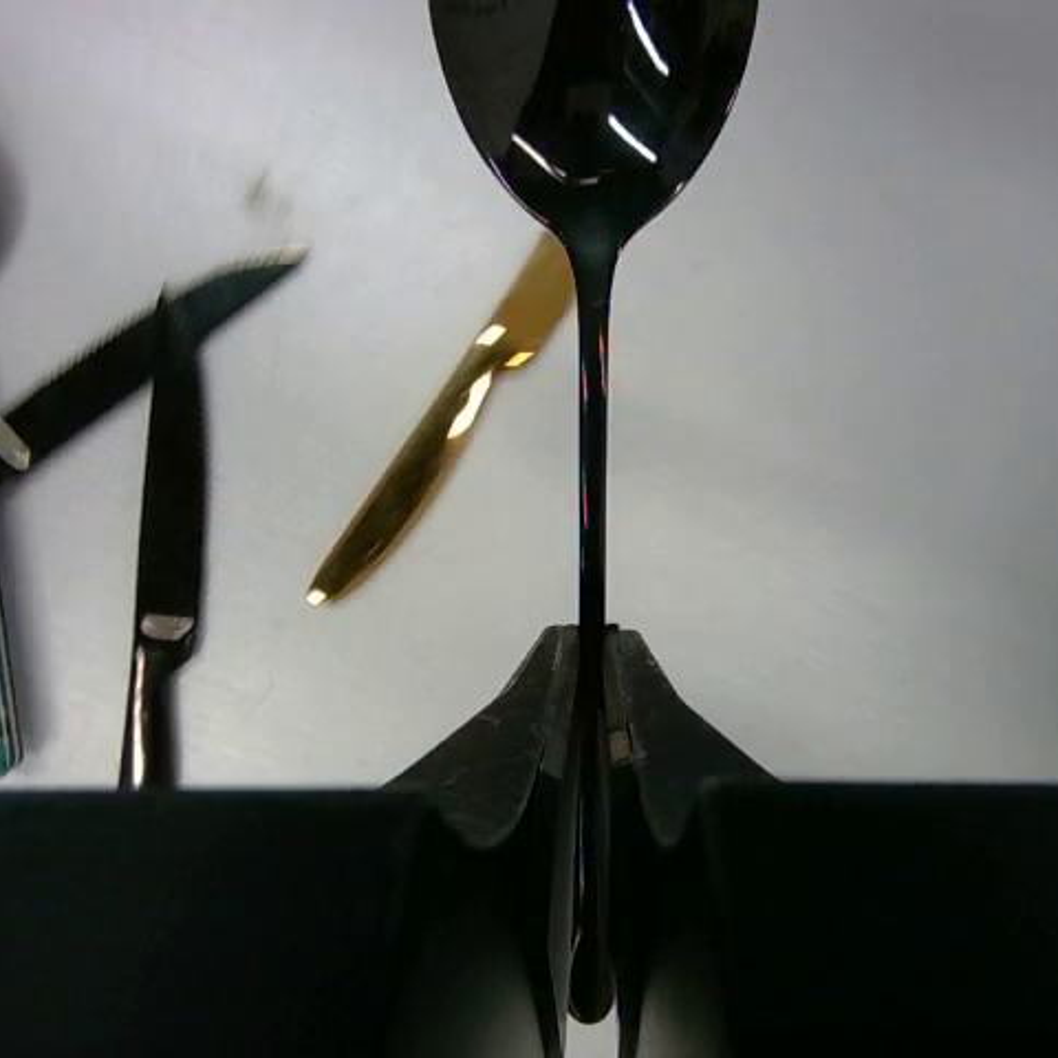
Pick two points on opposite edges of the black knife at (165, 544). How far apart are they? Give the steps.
Real span ≈ 2.1 cm
Edge pixels: (138, 542), (204, 547)
Span in pixels = √((204 - 138)² + (547 - 542)²) = 66 px
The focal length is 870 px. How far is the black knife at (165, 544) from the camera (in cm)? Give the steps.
Distance from the camera = focal length · real span / span in pixels = 870 · 2.1 / 66 = 27.7 cm
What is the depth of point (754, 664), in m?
0.312
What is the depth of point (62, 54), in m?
0.264
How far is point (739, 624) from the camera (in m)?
0.310
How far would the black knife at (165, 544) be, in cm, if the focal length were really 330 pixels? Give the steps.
Distance from the camera = focal length · real span / span in pixels = 330 · 2.1 / 66 = 10.5 cm
